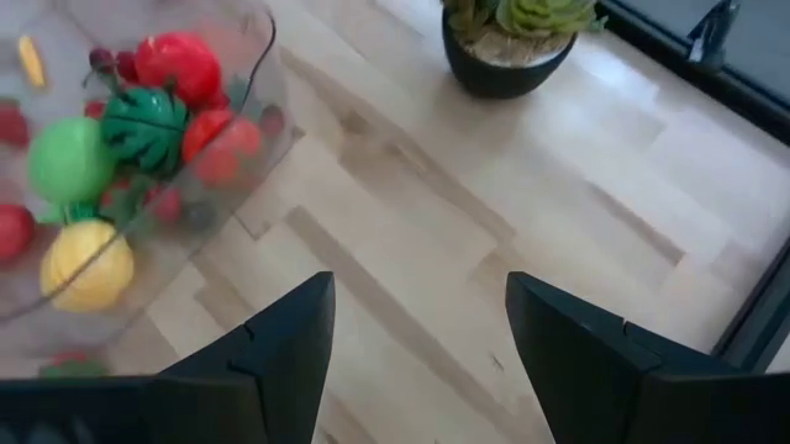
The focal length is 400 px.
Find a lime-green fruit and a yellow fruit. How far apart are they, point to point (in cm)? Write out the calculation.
Lime-green fruit: pixel (69, 156), depth ~ 27.5 cm
Yellow fruit: pixel (91, 291), depth ~ 25.0 cm
Offset in the image plane ~ 9.6 cm
Depth offset = 27.5 - 25.0 = 2.5 cm
Distance = sqrt(offset in the image plane**2 + depth offset**2) = sqrt(9.6**2 + 2.5**2) = 9.9 cm
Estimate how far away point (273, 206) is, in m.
0.309
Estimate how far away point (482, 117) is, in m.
0.338
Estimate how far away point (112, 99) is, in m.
0.273
